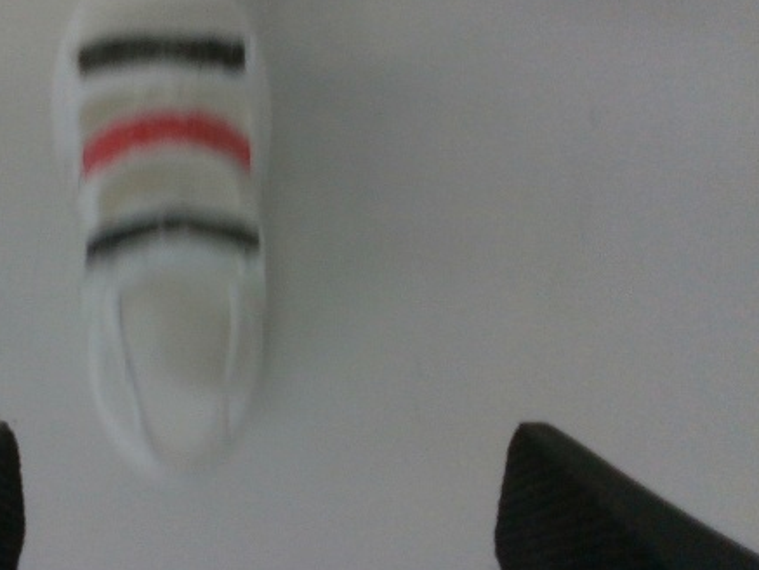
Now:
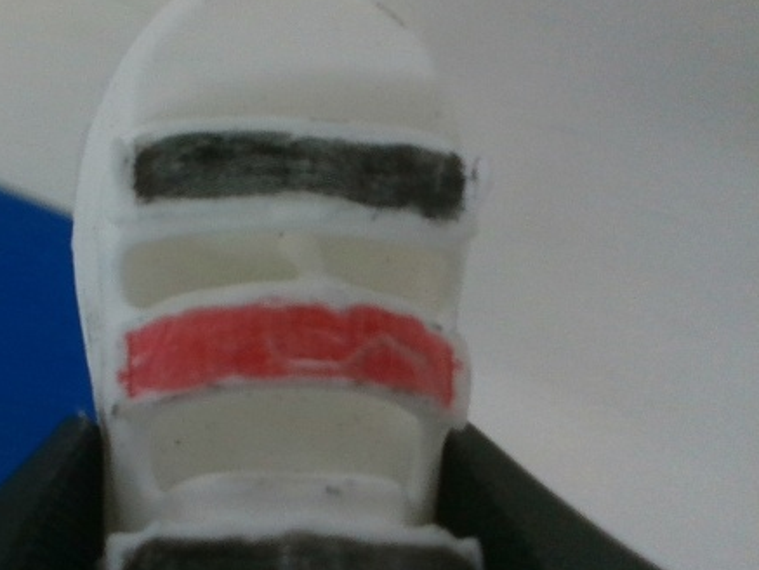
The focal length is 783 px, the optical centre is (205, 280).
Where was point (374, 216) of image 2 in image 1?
moved
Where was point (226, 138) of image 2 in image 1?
moved
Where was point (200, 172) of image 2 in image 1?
moved
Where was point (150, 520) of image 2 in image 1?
moved
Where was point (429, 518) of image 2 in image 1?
on the gripper
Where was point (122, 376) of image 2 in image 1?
moved
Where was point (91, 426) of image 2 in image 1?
on the gripper
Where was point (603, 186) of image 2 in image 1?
out of view
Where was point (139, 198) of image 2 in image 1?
moved
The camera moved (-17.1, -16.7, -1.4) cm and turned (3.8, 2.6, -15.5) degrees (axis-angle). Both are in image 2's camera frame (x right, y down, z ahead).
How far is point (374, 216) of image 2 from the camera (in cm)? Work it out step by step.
Match in image 1: it moved, so can't triangulate
Estimated depth ≈ 9.4 cm
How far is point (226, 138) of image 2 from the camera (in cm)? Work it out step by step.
Match in image 1: it moved, so can't triangulate
Estimated depth ≈ 9.3 cm
